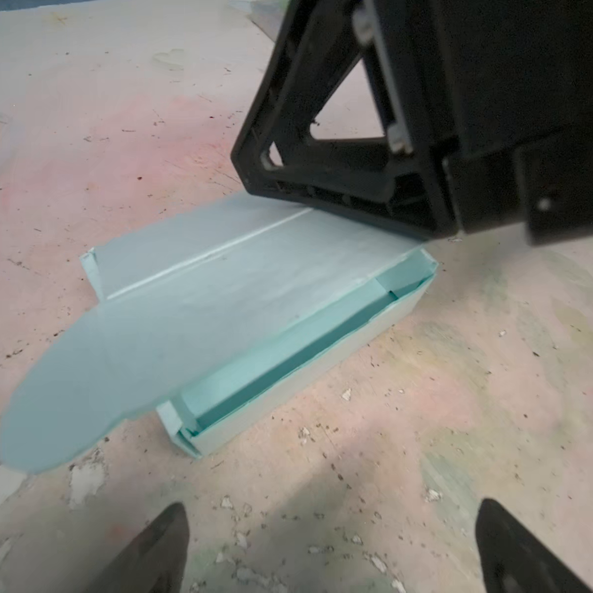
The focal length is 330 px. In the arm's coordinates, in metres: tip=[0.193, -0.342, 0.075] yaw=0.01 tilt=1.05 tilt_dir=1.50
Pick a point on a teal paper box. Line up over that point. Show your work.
Teal paper box: at (304, 379)
Spot straight below the gripper: (303, 532)
Offset right in the image ~ -0.002 m
Offset up in the image ~ 0.065 m
Image right, in the arm's axes = (cos(yaw), sin(yaw)) = (cos(0.01), sin(0.01)) = (1.000, 0.010)
Image up, in the arm's axes = (-sin(yaw), cos(yaw)) = (-0.010, 1.000)
Move = offset right * image right + offset up * image up = -0.002 * (1.000, 0.010) + 0.065 * (-0.010, 1.000) = (-0.003, 0.065) m
Goal = tip + move = (0.193, -0.342) + (-0.003, 0.065) = (0.190, -0.277) m
Length of the move = sqrt((-0.003)**2 + 0.065**2) = 0.065 m
Already lined up (within 0.02 m)? 0.065 >= 0.02, so no
